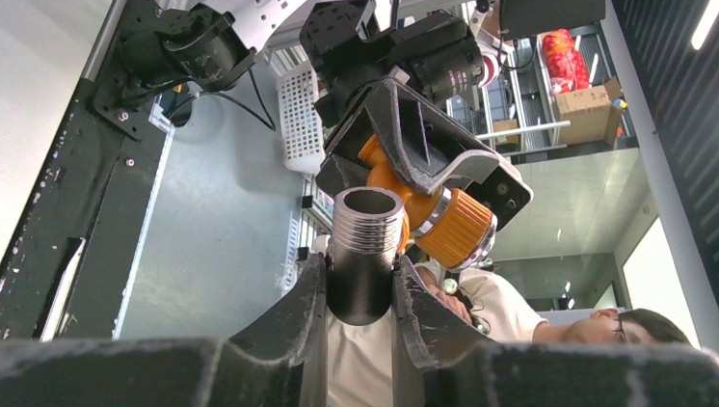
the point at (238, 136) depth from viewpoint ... 73 centimeters.
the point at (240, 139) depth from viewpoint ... 73 centimeters.
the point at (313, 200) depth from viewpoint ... 93 centimeters.
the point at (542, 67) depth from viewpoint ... 424 centimeters.
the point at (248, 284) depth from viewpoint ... 70 centimeters.
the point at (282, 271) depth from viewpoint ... 81 centimeters.
